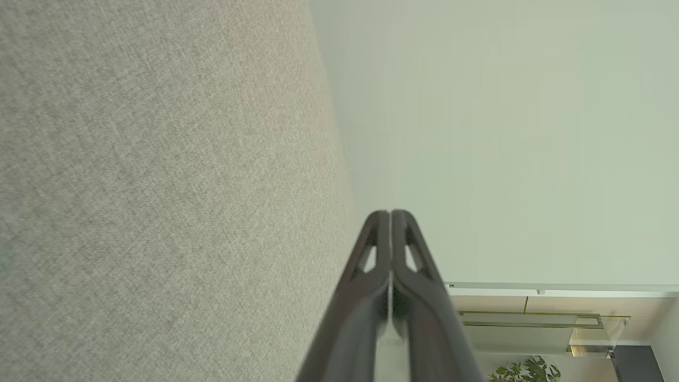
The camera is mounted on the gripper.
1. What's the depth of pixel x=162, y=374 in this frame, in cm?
16.7
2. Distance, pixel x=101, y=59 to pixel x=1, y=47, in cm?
3.0
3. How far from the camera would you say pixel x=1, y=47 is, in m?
0.111
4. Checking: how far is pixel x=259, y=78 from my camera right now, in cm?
23.2
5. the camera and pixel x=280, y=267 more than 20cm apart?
yes
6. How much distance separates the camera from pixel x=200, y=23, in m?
0.182
